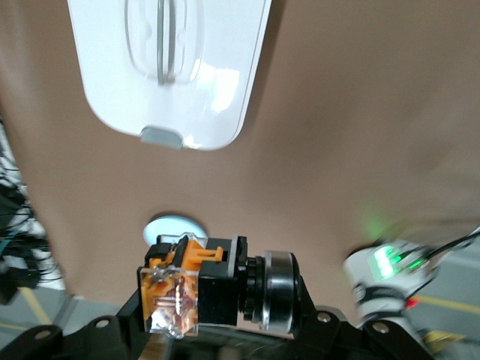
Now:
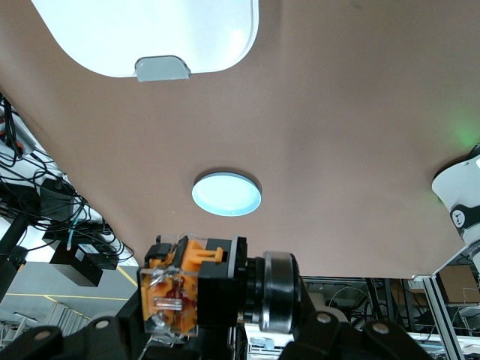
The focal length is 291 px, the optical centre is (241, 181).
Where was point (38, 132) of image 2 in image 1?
[16, 143]
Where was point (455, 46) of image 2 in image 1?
[369, 168]
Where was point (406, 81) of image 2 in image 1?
[335, 181]
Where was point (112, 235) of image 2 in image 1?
[49, 252]
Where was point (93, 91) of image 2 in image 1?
[86, 125]
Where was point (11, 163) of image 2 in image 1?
out of view
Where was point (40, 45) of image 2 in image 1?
[55, 80]
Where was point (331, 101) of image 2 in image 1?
[280, 182]
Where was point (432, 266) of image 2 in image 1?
hidden
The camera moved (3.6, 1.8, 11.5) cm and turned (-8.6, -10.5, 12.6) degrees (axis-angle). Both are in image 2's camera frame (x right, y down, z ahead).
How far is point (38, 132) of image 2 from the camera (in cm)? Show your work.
In image 1: (16, 143)
Lens distortion: small
With the camera's turn undone = (16, 143) rotated by (8.6, 10.5, -12.6) degrees = (81, 145)
Disparity in x = 81 - 38 = 43 px
Pixels from centre = 81 - 241 = -160 px
Depth = (focal length * move right - pixels from centre * move ahead) / disparity = (291 * 3.6 - (-160) * 11.5) / 43 = (1047.6 - (-1840)) / 43 = 2887.6 / 43 = 67.2 cm
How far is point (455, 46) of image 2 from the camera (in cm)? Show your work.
In image 1: (369, 168)
Lens distortion: small
With the camera's turn undone = (369, 168) rotated by (8.6, 10.5, -12.6) degrees = (431, 82)
Disparity in y = 82 - 46 = 36 px
Pixels from centre = 82 - 181 = -99 px
Depth = (focal length * move down - pixels from centre * move ahead) / disparity = (291 * 1.8 - (-99) * 11.5) / 36 = (523.8 - (-1138.5)) / 36 = 1662.3 / 36 = 46.2 cm
